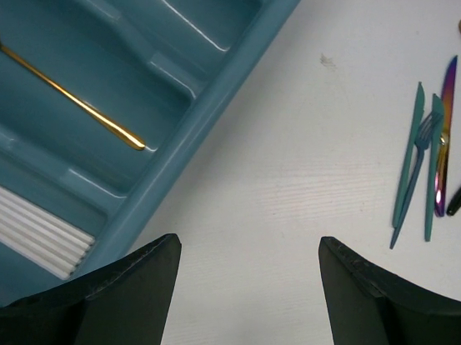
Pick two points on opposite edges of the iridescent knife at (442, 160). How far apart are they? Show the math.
Physical size ≈ 20.6 cm
Endpoints: (438, 216), (451, 60)
Size in the image = √((451 - 438)² + (216 - 60)²) = 157 px
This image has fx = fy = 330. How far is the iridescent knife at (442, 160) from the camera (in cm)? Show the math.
Depth = focal length · physical size / size in the image = 330 · 20.6 / 157 = 43.3 cm
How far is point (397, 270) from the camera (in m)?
0.383
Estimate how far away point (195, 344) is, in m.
0.319
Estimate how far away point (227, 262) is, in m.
0.332
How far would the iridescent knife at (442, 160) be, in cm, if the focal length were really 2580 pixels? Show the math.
Depth = focal length · physical size / size in the image = 2580 · 20.6 / 157 = 338.5 cm
